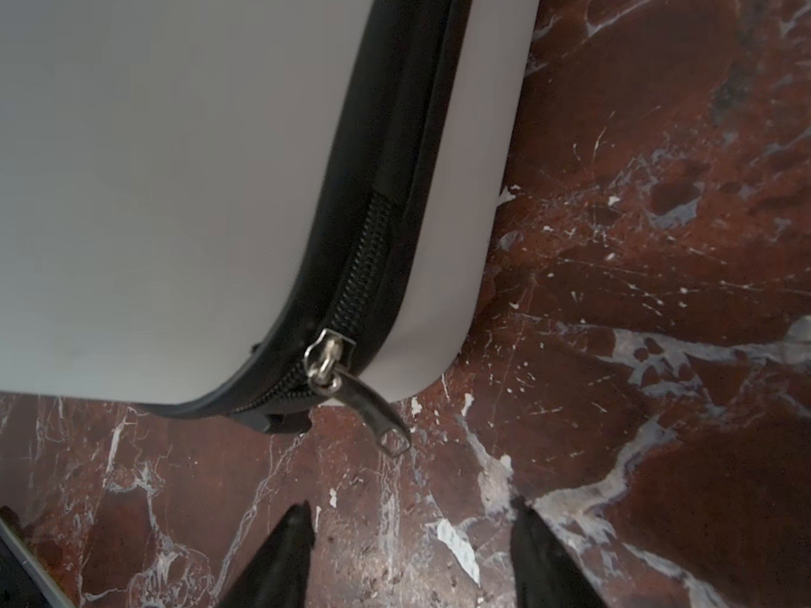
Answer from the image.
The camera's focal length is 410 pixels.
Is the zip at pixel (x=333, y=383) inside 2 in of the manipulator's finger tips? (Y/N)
Y

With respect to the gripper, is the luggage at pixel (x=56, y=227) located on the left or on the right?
left

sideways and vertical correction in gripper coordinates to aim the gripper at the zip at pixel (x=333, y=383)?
left: 0.7 in, up: 0.9 in

